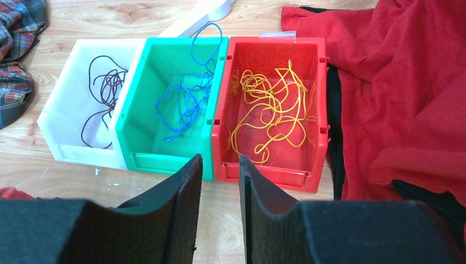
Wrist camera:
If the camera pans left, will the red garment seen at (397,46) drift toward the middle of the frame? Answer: no
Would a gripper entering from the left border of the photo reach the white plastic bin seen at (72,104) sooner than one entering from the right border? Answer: yes
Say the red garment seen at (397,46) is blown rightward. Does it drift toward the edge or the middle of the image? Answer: the edge
